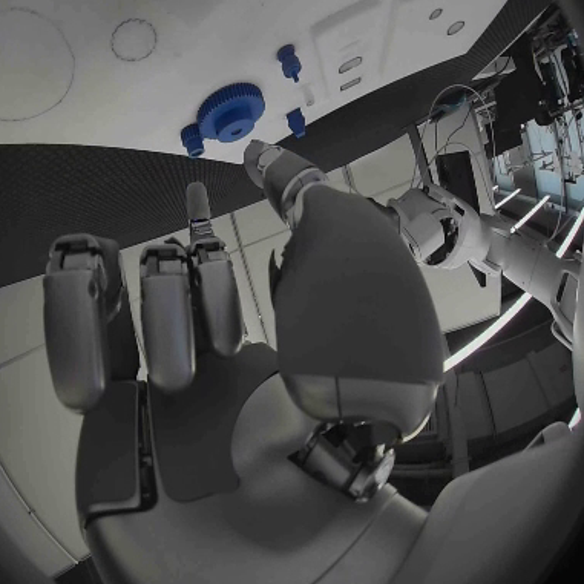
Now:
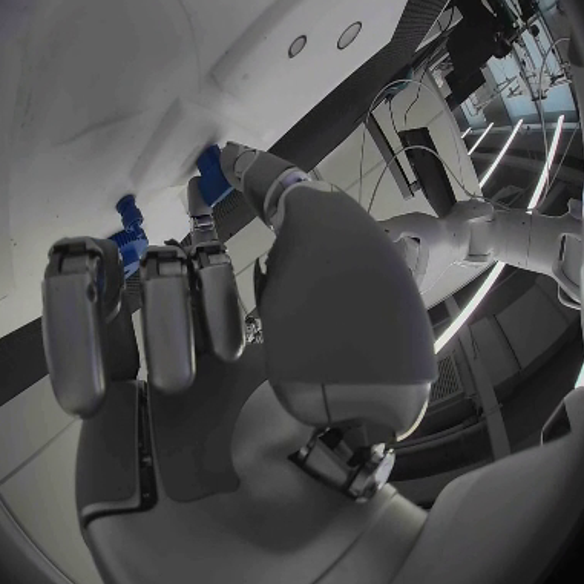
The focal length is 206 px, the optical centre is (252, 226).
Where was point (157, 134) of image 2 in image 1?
[351, 8]
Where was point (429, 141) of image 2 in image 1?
[468, 166]
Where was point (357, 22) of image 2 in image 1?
[461, 22]
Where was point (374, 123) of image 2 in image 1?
[418, 137]
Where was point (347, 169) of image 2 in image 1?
[378, 176]
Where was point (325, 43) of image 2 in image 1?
[442, 24]
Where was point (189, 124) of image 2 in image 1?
[367, 18]
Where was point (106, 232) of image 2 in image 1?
[251, 71]
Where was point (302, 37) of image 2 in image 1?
[437, 11]
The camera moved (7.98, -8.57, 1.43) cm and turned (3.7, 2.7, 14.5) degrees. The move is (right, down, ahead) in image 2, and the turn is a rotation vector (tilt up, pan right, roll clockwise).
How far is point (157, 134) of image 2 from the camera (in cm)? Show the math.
In image 1: (351, 8)
Lens distortion: too large to triangulate
Depth ≈ 9.5 cm
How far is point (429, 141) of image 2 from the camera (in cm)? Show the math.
In image 1: (468, 166)
Lens distortion: too large to triangulate
Depth ≈ 41.5 cm
